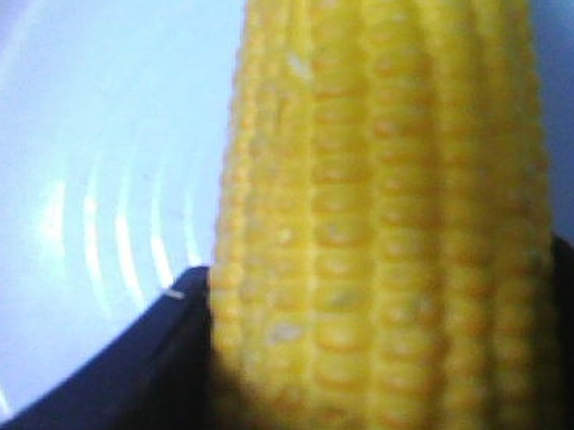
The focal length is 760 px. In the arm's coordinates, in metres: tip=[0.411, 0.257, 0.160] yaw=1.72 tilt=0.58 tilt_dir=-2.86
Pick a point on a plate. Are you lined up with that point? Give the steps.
Plate: pixel (59, 33)
Spot straight below the gripper: (389, 317)
Gap right in the image ~ -0.070 m
Gap up in the image ~ 0.057 m
Image right, in the arm's axes = (cos(yaw), sin(yaw)) = (cos(1.72), sin(1.72)) = (-0.149, 0.989)
Image up, in the arm's axes = (-sin(yaw), cos(yaw)) = (-0.989, -0.149)
Move = gap right * image right + gap up * image up = -0.070 * (-0.149, 0.989) + 0.057 * (-0.989, -0.149) = (-0.046, -0.078) m
Target = tip + move = (0.411, 0.257) + (-0.046, -0.078) = (0.365, 0.179) m
Distance to move = sqrt((-0.046)**2 + (-0.078)**2) = 0.091 m
Lined up (within 0.02 m)? 0.091 >= 0.02, so no
